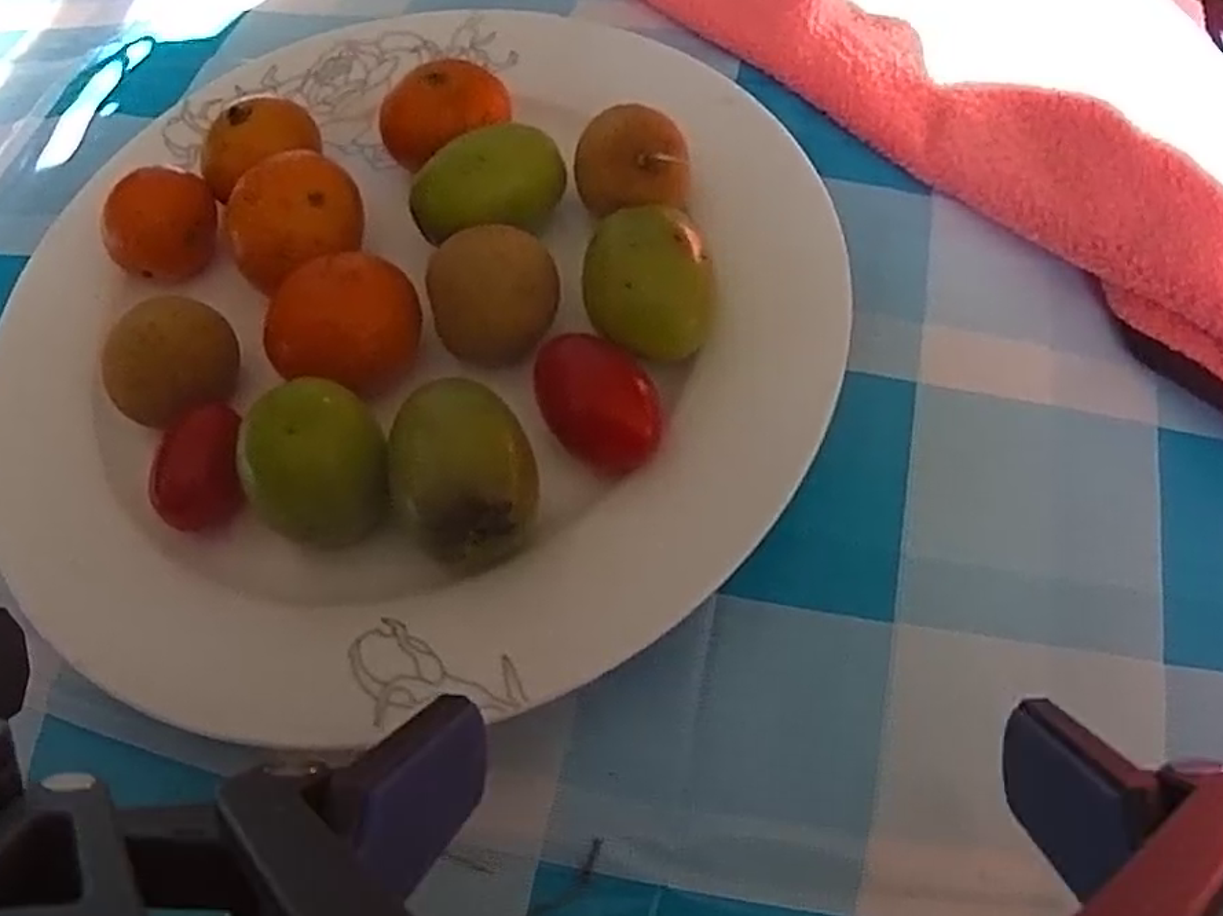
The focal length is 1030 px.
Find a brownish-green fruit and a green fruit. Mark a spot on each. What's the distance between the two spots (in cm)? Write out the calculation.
Brownish-green fruit: pixel (493, 278), depth ~ 19.8 cm
Green fruit: pixel (493, 172), depth ~ 21.0 cm
Offset across the image ~ 2.6 cm
Depth offset = 21.0 - 19.8 = 1.2 cm
Straight-line distance = sqrt(offset across the image**2 + depth offset**2) = sqrt(2.6**2 + 1.2**2) = 2.9 cm
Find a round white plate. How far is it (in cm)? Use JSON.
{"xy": [256, 638], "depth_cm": 17.3}
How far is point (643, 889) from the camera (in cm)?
16.8
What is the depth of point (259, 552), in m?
0.19
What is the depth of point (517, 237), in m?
0.20
